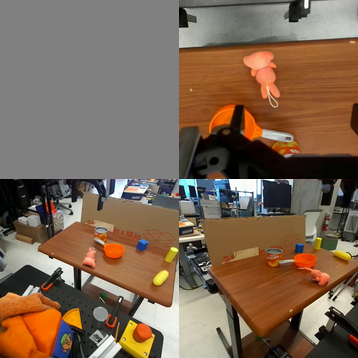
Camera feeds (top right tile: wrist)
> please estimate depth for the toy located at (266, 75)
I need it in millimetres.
343 mm
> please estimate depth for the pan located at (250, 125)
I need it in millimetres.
391 mm
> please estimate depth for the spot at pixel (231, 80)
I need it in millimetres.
381 mm
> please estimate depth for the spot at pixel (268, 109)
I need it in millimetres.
403 mm
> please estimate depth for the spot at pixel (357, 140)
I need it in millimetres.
435 mm
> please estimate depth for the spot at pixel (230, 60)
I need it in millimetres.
370 mm
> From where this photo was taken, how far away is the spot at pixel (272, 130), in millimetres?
417 mm
